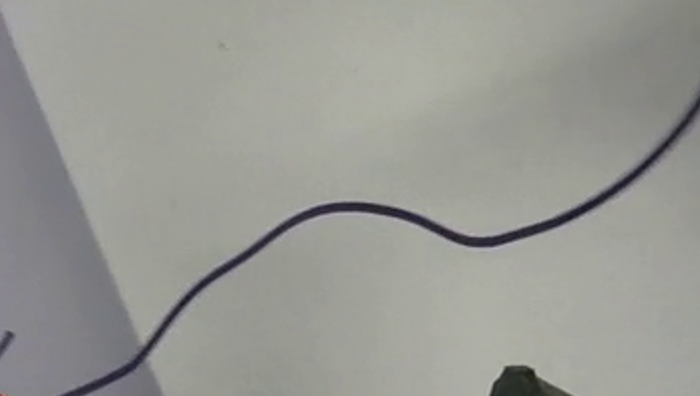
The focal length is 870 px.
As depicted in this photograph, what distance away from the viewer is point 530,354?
28.0 centimetres

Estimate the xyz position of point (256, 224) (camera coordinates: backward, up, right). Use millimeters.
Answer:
(-398, -12, -45)

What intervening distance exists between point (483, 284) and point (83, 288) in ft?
1.457

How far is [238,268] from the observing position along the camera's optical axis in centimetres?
43.2

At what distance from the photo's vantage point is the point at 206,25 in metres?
0.367

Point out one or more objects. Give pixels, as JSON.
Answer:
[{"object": "thin dark grey cable", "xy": [363, 210]}]

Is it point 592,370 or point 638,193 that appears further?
point 592,370

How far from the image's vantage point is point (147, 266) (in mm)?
547

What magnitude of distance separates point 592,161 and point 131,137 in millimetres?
313

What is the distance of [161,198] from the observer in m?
0.480

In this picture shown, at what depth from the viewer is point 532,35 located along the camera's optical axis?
23.4 centimetres

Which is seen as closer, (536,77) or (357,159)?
(536,77)

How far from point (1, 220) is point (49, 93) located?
114 millimetres

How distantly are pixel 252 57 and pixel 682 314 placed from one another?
0.631ft

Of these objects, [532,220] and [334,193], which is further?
[334,193]

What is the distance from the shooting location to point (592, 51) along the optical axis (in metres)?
0.222

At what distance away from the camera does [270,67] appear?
340 mm

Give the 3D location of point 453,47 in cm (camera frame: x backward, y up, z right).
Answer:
(-25.8, 4.3, 2.8)
